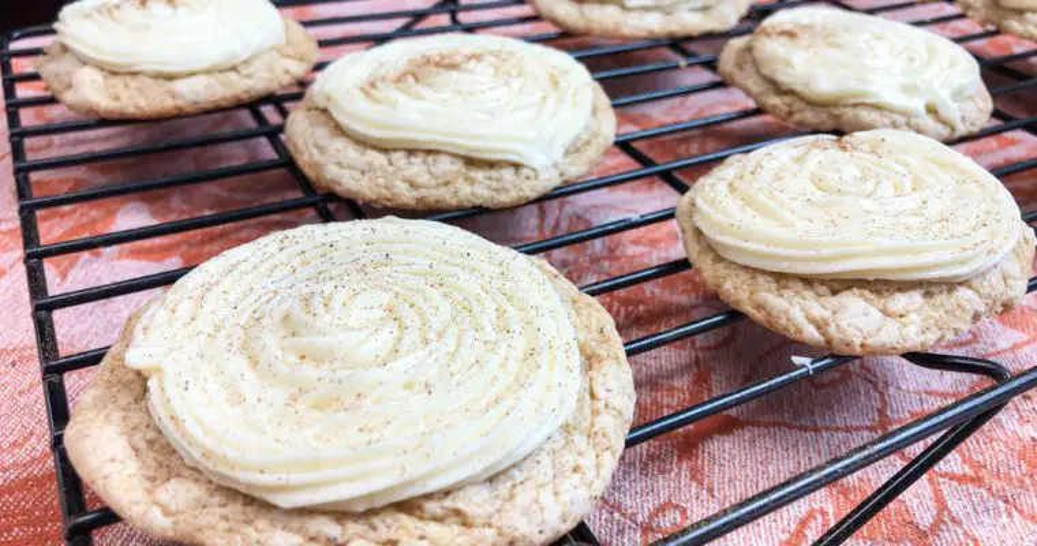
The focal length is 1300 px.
- longest side of the white frosting swirl at column 359, row 362 (inches): 2.7
- longest side of the frosted cookie at column 860, row 242 (inches): 2.5
